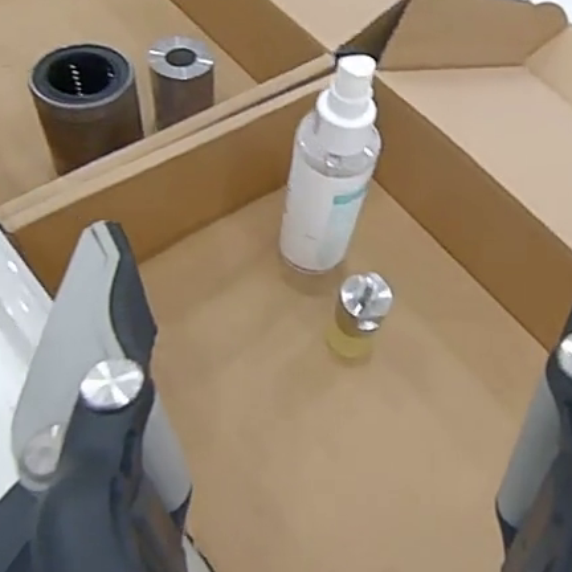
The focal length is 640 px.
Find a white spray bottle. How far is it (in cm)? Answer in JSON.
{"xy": [333, 172], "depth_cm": 29.2}
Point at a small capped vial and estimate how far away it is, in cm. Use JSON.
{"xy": [359, 317], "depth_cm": 30.3}
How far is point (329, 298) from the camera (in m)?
0.354
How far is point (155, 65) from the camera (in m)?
0.367
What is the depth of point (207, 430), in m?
0.298
